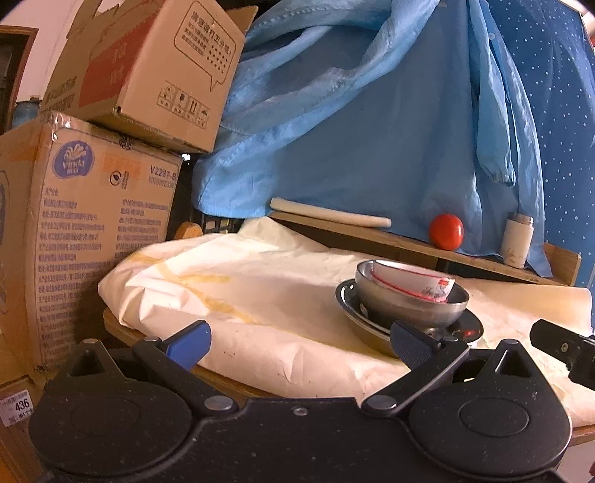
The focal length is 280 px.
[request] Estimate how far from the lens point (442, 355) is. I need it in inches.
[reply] 3.2
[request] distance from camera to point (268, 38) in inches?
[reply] 13.8
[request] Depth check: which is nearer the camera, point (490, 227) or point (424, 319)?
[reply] point (424, 319)
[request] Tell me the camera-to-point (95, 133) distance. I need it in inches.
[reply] 7.8
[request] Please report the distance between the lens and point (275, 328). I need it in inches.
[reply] 8.6
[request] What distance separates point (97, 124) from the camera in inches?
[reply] 8.0
